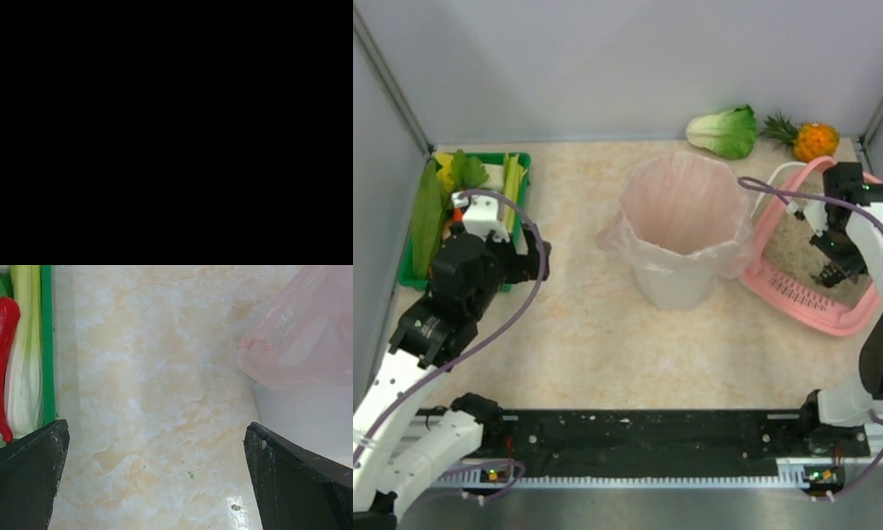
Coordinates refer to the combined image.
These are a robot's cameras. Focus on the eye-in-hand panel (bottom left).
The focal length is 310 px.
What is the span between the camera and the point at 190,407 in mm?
425

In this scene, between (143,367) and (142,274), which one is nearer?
(143,367)

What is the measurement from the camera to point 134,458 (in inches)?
15.27

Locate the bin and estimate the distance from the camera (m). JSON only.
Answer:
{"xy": [344, 419], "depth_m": 0.303}

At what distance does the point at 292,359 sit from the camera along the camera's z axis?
27.1cm

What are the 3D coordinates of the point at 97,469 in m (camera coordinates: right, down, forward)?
(-0.098, 0.090, 0.374)

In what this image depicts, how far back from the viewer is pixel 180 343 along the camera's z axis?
45.4cm

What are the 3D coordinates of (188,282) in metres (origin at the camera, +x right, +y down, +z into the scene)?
(0.019, -0.186, 0.493)

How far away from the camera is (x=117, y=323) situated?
443 mm

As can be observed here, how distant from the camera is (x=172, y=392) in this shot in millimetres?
426

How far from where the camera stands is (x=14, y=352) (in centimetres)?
33.3

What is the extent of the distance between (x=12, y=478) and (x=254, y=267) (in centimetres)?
53.8

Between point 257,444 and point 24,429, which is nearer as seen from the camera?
point 257,444

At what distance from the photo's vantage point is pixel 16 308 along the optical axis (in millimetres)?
328

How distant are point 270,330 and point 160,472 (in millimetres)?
212

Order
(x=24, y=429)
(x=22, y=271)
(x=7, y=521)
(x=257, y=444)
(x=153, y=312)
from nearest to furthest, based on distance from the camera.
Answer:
(x=7, y=521) → (x=257, y=444) → (x=24, y=429) → (x=22, y=271) → (x=153, y=312)

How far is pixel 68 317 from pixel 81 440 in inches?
7.16

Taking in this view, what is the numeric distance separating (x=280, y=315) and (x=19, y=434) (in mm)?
302
